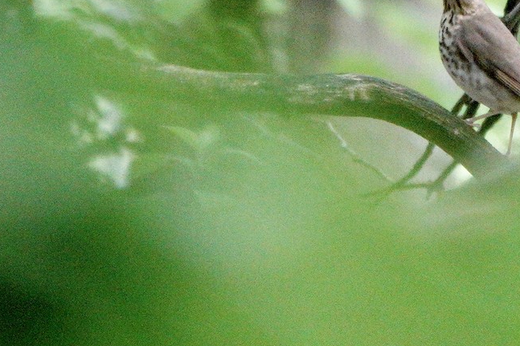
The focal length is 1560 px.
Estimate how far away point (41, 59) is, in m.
0.684
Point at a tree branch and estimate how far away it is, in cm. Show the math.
Pixel: (330, 105)
Edge pixels: (104, 79), (504, 157)
Size in pixels = √((504 − 104)² + (157 − 79)²) = 408 px
Actual size ≈ 34.6 cm
Depth = focal length × actual size ÷ size in pixels = 1560 × 34.6 ÷ 408 = 132.3 cm
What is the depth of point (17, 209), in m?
0.660
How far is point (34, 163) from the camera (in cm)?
66.7
